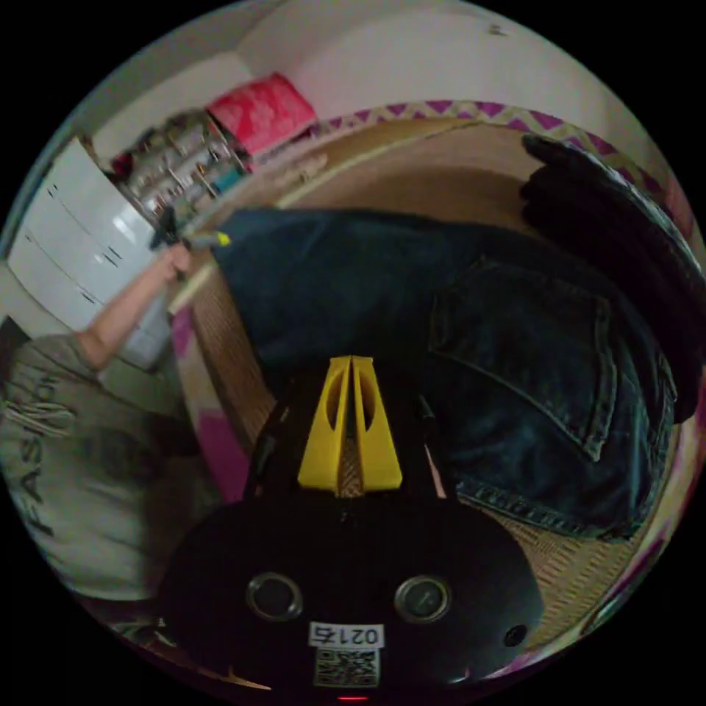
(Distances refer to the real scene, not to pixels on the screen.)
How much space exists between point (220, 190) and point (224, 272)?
2.44 meters

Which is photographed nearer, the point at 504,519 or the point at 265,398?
the point at 504,519

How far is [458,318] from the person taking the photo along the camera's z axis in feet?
0.57

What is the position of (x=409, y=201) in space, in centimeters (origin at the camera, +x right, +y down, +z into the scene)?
(10.2, -29.4, 32.2)

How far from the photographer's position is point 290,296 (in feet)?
0.89

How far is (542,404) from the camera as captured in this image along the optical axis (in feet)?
0.38

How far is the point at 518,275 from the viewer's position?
0.541 feet

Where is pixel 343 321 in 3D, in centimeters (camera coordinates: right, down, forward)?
(-1.3, -4.2, 22.8)

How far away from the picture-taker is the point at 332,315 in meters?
0.24

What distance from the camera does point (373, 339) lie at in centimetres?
20.6

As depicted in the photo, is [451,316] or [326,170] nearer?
[451,316]

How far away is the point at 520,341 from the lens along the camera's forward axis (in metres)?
0.14

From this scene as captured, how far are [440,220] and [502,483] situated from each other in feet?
1.12

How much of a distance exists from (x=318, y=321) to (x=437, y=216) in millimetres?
260

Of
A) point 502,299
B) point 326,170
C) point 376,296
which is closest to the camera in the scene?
point 502,299

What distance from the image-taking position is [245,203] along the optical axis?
1.973 feet

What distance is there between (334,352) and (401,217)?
0.26 meters

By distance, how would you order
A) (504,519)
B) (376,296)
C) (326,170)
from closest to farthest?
(504,519) < (376,296) < (326,170)

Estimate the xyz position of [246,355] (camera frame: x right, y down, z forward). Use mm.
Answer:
(-152, -5, 272)

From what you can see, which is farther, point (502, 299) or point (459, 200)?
point (459, 200)

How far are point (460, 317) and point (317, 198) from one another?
19.93 inches

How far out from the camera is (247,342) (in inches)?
11.09

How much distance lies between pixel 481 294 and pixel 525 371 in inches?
3.28
